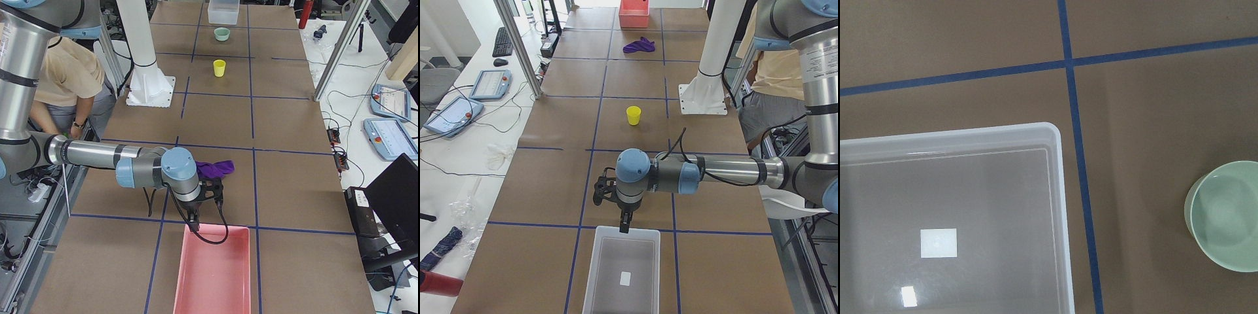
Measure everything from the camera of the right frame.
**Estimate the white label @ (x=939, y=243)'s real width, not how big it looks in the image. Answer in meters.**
0.045

